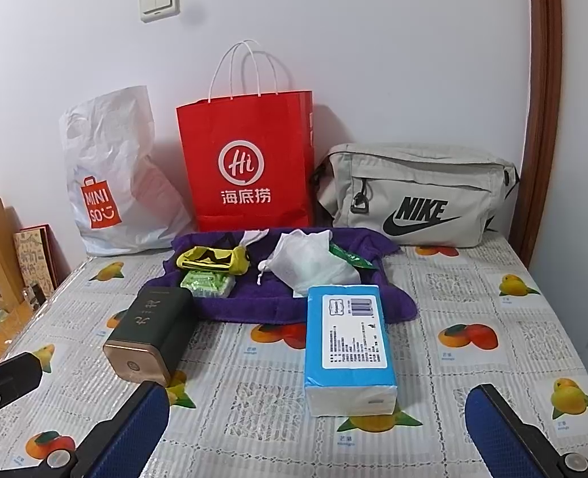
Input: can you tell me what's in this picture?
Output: a table against a pale wall holds a few bags, a blue and white box, a dark green box and a purple holder with small packets, with gripper parts at the edges.
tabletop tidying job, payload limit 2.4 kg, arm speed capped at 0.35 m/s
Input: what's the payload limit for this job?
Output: 2.4 kg
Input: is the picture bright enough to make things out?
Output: yeah, it's evenly lit and the main objects are easy to see.
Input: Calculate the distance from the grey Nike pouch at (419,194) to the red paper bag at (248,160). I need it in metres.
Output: 0.304 meters or so.
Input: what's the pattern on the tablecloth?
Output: fruit pictures and lines of print
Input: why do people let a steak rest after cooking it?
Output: resting helps the meat hold on to its juices when you cut it.
